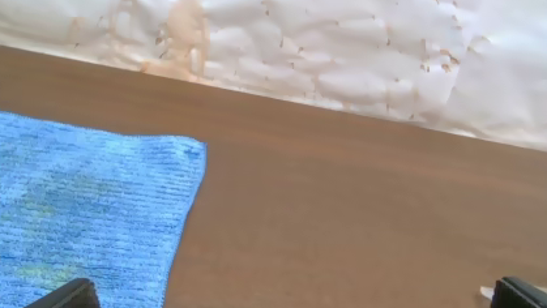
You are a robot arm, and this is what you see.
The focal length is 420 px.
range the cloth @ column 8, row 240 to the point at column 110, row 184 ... 93 mm
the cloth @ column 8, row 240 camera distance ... 306 mm
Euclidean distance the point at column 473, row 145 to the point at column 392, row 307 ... 382 mm
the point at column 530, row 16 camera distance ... 568 mm
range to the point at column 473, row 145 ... 621 mm
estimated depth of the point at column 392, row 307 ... 326 mm
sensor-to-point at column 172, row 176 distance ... 405 mm
